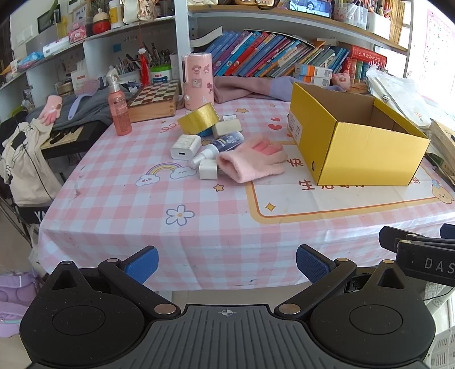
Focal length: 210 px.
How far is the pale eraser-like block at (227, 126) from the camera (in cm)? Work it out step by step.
True span ~ 5.9 cm
Endpoints: (212, 131), (240, 123)
Apparent span = sqrt((240 - 212)**2 + (131 - 123)**2) = 29 px
Distance from the camera = focal length * true span / apparent span = 210 * 5.9 / 29 = 42.7 cm
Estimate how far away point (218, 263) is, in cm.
30.8
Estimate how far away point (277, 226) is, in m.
0.275
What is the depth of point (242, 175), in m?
0.306
